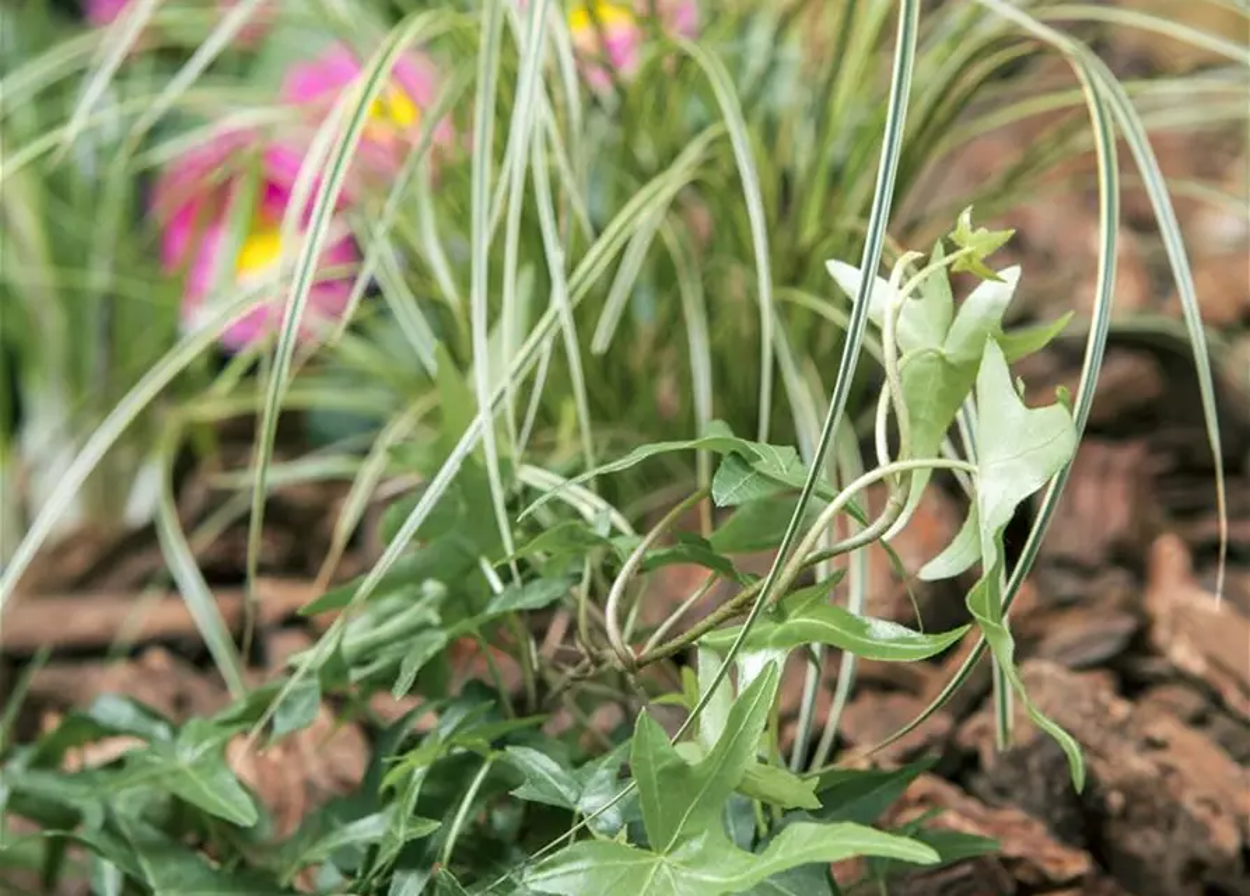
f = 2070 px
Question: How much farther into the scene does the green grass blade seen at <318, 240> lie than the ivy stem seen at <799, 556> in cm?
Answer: 6.2 cm.

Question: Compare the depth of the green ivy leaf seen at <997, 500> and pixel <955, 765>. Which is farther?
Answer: Pixel <955, 765>.

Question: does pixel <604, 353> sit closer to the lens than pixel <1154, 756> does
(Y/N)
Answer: N.

